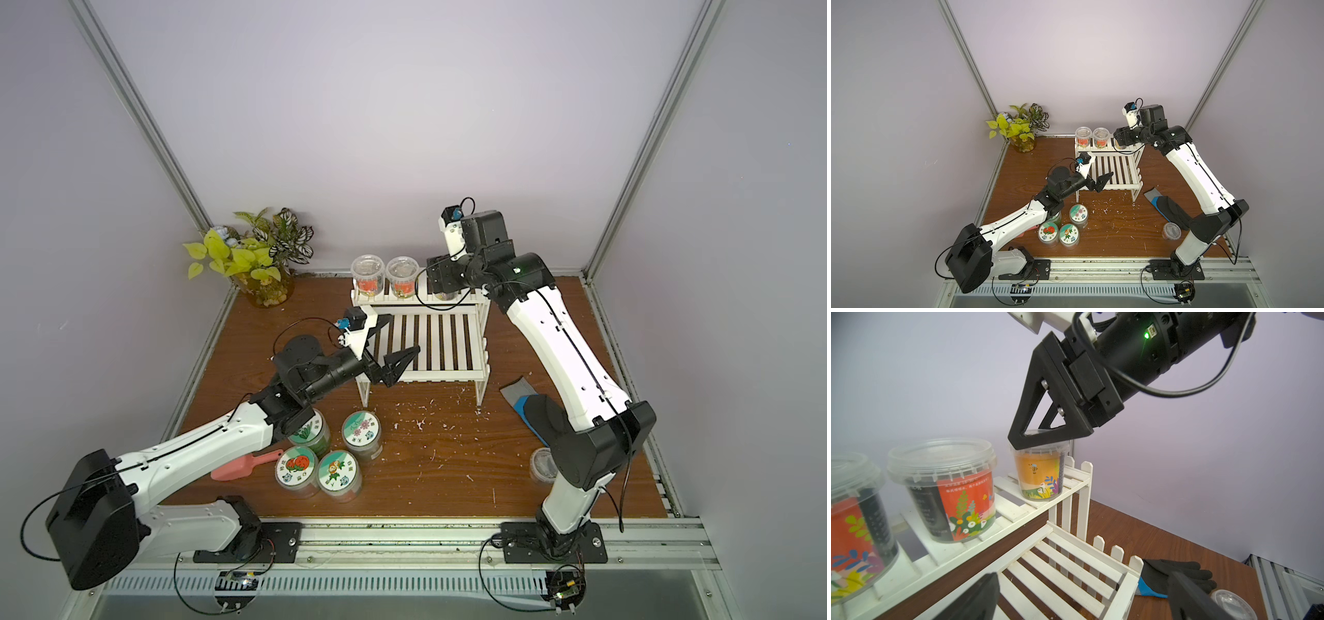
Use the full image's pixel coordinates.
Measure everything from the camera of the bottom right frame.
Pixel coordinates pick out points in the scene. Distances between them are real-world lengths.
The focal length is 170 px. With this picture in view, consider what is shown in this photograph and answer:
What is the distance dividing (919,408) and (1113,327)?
1.475ft

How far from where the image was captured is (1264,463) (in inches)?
17.98

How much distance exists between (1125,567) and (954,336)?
0.571 meters

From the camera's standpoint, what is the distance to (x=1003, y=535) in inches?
6.43

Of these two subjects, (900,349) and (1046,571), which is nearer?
(1046,571)

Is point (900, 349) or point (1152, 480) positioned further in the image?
point (1152, 480)

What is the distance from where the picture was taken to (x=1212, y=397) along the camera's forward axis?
478 millimetres

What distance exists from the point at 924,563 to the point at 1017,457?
107 millimetres

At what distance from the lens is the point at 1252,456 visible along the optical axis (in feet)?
1.528

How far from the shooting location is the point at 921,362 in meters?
0.360

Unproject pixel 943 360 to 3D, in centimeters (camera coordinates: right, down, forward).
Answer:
(-29.9, -24.9, 38.6)

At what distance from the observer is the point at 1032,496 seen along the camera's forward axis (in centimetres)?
19.8

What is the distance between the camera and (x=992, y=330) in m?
0.439

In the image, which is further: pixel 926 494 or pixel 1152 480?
pixel 1152 480

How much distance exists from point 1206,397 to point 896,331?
71.9 cm

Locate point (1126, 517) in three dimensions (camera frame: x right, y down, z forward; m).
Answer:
(0.184, 0.137, 0.665)

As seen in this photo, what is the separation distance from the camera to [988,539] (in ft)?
0.498
